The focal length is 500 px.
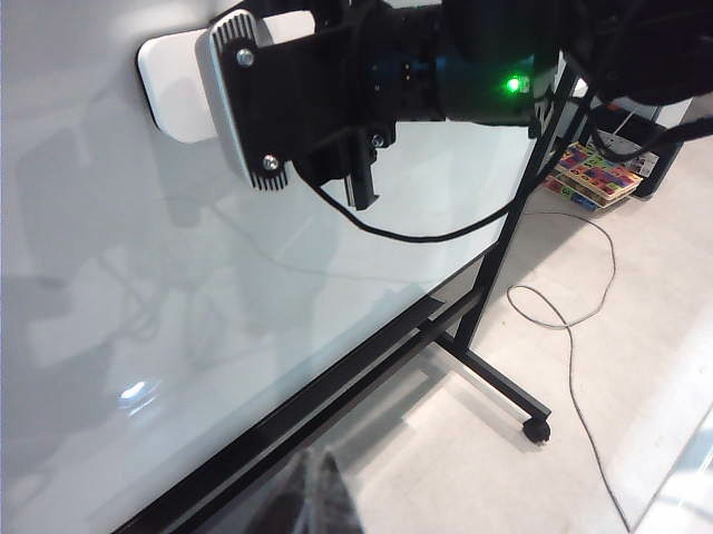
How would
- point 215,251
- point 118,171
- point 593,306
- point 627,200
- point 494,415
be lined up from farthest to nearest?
point 627,200 > point 593,306 > point 494,415 > point 215,251 > point 118,171

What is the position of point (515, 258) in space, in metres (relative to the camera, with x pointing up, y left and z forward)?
(0.036, -0.555, 1.883)

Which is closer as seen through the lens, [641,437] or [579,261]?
[641,437]

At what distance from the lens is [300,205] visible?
48.0 cm

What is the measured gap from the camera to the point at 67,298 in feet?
1.135

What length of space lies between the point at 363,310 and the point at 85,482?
0.381 meters

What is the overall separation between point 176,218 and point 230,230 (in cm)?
5.6

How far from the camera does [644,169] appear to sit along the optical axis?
224.6 centimetres

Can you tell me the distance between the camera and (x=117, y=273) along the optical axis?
1.198ft

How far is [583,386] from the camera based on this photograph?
148.5 centimetres

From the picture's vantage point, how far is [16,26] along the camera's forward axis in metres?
0.245

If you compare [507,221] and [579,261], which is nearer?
[507,221]

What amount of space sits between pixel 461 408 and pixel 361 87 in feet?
4.003

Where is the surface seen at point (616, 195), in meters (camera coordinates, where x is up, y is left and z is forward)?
(0.304, -1.041, 2.112)

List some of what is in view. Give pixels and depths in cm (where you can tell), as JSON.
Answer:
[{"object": "loose grey cable", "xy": [574, 323]}, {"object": "black wheeled stand", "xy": [490, 368], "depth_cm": 136.9}]

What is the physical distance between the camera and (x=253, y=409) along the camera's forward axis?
0.619m

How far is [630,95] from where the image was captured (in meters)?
0.250

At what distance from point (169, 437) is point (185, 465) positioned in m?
0.071
